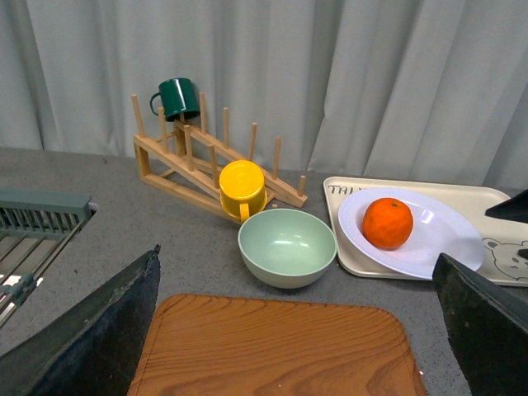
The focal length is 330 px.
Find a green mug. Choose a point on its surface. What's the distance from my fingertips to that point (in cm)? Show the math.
Where the fingertips would meet: at (297, 262), depth ≈ 10.2 cm
Green mug: at (178, 98), depth ≈ 63.9 cm
Forward = object depth - fingertip depth = 63.9 - 10.2 = 53.7 cm
Right of the fingertips ≈ -17.6 cm
Down from the fingertips ≈ -22.1 cm
Straight-line distance = √(forward² + right² + down²) = √(53.7² + (-17.6)² + (-22.1)²) = 60.7 cm
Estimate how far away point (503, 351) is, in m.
0.073
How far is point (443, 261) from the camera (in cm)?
9.5
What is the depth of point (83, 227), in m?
0.546
